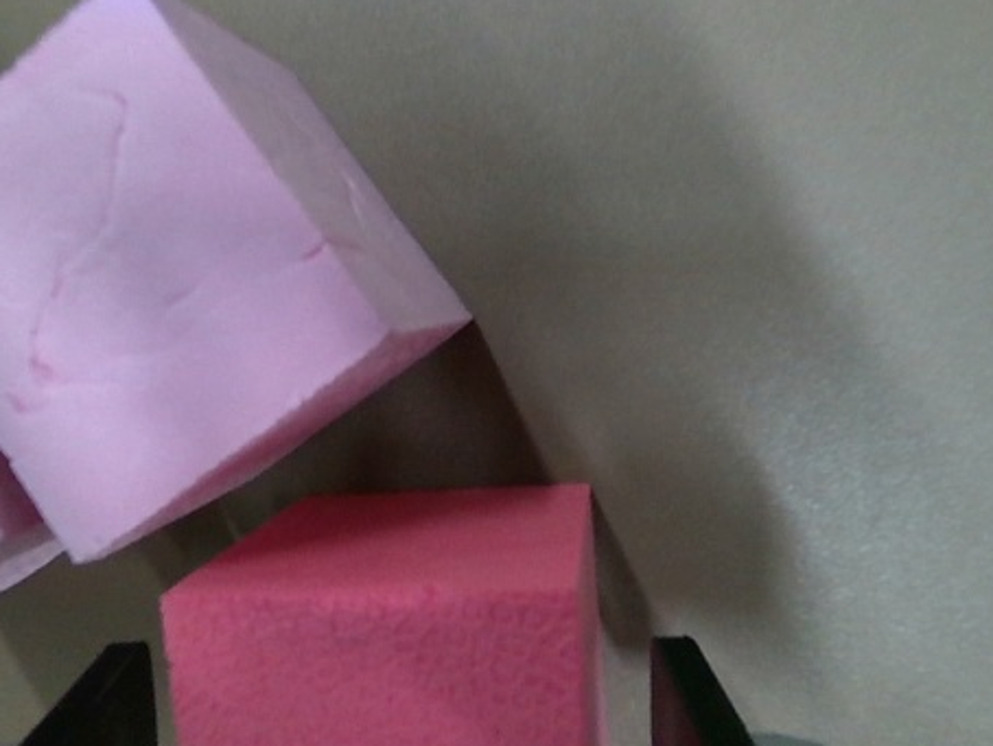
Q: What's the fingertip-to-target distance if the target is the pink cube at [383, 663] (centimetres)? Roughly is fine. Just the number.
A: 5
